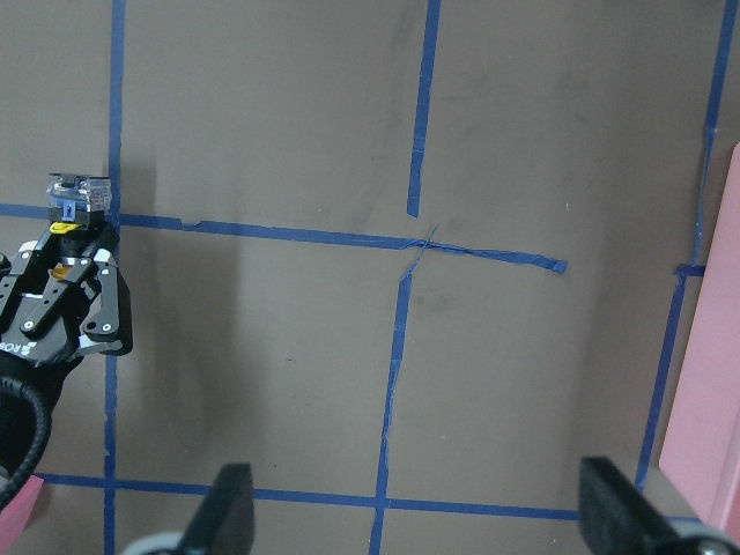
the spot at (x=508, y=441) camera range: 18.9 in
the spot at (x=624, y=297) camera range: 18.1 in
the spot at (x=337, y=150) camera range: 17.0 in
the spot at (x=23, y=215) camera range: 17.2 in
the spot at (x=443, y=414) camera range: 18.7 in
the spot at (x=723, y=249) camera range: 17.2 in
